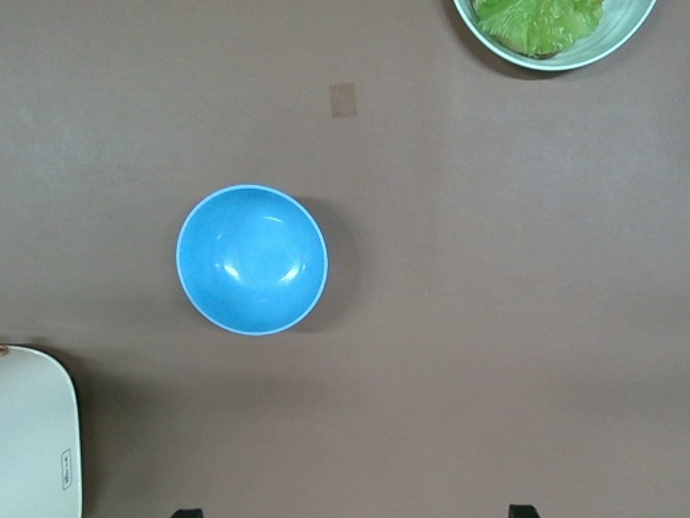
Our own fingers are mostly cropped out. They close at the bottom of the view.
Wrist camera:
[request] Is the gripper currently to the right of the blue bowl at 250,247, so that it must move left? Yes or no?
[reply] yes
[request] What's the along-axis gap between the gripper tips and the blue bowl at 250,247? (in metres) Roughly is fine.
[reply] 0.35 m
